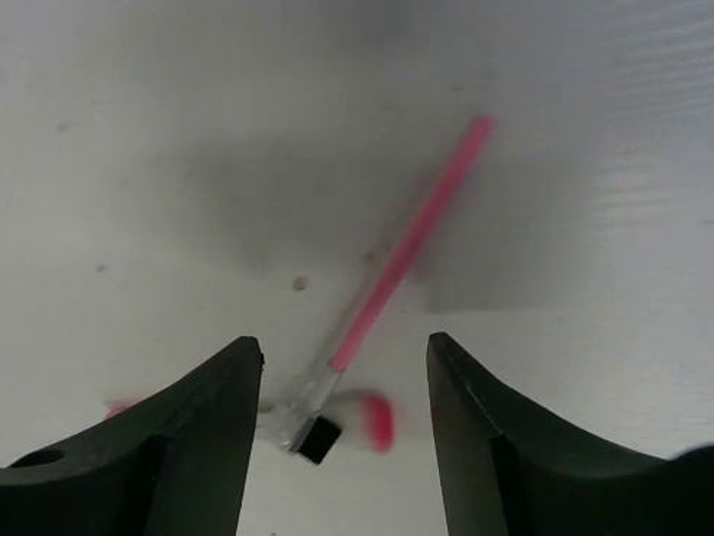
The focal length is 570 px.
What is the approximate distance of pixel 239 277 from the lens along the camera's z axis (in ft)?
0.558

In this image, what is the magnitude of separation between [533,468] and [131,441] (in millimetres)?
55

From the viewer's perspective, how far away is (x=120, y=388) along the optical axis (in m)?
0.221

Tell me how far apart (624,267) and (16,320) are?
0.208 metres

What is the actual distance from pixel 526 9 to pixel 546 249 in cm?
5.5

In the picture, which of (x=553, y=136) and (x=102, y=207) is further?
(x=102, y=207)

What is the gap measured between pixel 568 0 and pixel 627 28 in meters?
0.012

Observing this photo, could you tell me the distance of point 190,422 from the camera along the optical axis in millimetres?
89

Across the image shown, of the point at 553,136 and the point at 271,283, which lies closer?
the point at 553,136

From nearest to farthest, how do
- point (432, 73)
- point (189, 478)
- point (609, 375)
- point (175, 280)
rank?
point (189, 478) < point (432, 73) < point (609, 375) < point (175, 280)

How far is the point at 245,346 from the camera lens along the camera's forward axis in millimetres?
134

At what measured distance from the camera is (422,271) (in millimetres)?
152

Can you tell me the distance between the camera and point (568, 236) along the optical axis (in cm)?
13.5

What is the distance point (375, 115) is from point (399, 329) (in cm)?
6.4

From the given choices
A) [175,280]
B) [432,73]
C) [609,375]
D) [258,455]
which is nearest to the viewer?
[432,73]

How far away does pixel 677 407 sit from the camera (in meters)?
0.155

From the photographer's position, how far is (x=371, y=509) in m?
0.223

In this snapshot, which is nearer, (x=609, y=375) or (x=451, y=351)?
(x=451, y=351)

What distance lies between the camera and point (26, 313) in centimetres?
20.9

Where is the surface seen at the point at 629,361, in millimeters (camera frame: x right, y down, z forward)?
(72, 25, 151)

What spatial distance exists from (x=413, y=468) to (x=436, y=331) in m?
0.066

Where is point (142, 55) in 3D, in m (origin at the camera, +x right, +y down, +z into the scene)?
(-0.051, -0.051, 0.137)

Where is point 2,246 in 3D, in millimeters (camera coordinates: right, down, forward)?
(-119, -7, 191)
